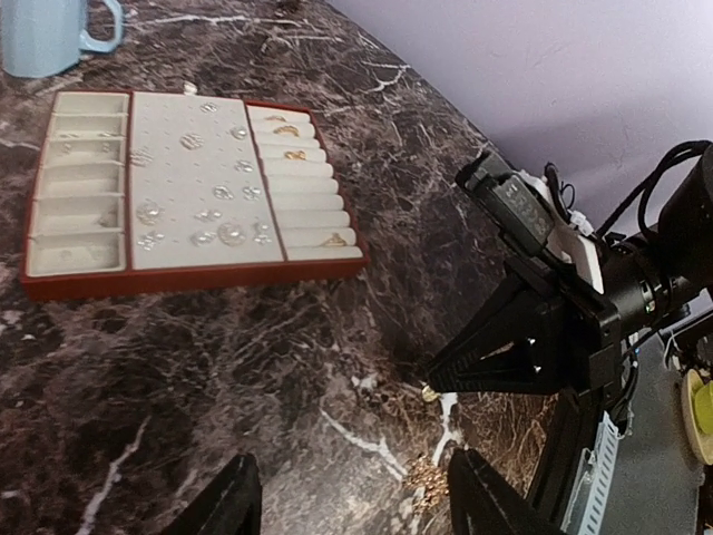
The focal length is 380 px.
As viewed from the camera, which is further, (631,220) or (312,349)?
(631,220)

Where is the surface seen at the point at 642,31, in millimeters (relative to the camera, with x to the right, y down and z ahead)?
(435, -350, 369)

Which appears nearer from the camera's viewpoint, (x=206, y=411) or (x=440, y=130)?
(x=206, y=411)

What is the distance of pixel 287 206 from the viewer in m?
0.25

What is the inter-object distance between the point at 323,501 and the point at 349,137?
310mm

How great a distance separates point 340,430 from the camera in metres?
0.21

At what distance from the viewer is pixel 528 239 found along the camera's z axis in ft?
0.56

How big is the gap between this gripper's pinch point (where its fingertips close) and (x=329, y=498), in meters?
0.12

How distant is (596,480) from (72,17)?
63.1cm

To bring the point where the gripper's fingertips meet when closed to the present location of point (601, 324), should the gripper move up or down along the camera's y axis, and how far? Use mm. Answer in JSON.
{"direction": "up", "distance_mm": 28}

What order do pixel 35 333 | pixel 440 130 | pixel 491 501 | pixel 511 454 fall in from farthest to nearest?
pixel 440 130
pixel 511 454
pixel 35 333
pixel 491 501

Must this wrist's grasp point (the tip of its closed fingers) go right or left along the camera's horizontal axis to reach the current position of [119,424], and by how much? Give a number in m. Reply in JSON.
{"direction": "left", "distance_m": 0.115}

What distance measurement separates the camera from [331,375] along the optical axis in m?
0.23

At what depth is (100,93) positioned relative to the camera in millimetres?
216

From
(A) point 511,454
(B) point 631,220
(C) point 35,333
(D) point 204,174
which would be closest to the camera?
(C) point 35,333

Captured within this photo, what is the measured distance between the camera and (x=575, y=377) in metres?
0.18

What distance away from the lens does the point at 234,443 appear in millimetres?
179

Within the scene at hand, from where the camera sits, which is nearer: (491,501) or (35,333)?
(491,501)

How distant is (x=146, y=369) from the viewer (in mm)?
176

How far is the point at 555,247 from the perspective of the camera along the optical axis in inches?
7.22

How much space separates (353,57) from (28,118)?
0.40 meters

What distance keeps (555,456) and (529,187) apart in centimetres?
25.6

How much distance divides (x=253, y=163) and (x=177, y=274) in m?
0.10

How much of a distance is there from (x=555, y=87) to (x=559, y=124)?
0.06 m

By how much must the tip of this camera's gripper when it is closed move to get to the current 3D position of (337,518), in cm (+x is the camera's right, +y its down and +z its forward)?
(-0.8, 8.4, 8.9)

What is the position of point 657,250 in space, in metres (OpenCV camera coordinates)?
(0.185, -0.011, 0.176)

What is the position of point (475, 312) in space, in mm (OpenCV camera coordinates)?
(111, 38, 319)
